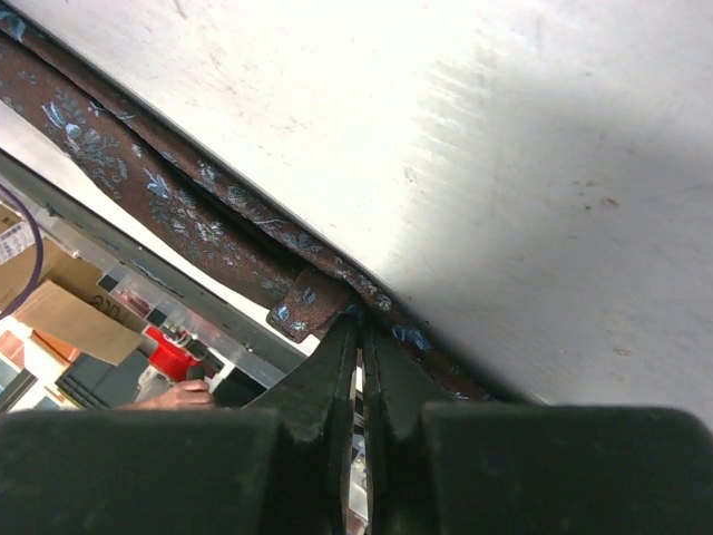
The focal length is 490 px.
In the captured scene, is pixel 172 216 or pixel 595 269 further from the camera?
pixel 172 216

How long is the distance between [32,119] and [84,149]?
0.019m

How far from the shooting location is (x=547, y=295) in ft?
0.267

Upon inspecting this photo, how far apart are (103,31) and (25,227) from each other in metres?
1.178

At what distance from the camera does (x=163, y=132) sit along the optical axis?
122mm

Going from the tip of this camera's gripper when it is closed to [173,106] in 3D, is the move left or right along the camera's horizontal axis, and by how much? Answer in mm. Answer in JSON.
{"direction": "left", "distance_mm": 42}

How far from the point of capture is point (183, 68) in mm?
93

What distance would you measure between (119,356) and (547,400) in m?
1.422

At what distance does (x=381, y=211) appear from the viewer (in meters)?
0.092

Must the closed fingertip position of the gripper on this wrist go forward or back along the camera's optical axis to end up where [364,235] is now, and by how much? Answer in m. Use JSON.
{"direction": "back", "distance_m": 0.043}

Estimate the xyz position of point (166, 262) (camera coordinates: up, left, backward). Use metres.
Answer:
(0.004, 0.132, -0.339)

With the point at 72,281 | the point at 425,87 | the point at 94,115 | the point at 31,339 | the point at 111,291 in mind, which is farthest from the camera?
the point at 31,339

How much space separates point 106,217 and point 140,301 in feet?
2.207

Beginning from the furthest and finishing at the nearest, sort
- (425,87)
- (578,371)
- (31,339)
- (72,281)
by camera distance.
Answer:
(31,339), (72,281), (578,371), (425,87)

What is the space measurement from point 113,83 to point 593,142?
4.50 inches

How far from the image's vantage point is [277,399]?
0.082 metres

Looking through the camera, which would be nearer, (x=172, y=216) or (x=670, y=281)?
(x=670, y=281)

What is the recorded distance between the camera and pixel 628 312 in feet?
0.236

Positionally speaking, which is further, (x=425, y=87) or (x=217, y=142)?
(x=217, y=142)

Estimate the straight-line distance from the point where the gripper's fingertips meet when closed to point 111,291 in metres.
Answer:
0.923

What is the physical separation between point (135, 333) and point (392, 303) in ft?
4.398

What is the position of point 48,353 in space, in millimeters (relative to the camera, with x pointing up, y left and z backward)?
(-433, 1542, -2439)

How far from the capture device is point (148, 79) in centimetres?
10.6

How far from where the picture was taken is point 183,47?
87 millimetres

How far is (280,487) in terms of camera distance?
36 millimetres

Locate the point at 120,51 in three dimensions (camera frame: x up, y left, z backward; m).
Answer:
(0.046, 0.050, -0.103)

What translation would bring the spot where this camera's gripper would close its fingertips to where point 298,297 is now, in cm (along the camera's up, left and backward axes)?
(1.0, 1.7, 1.2)
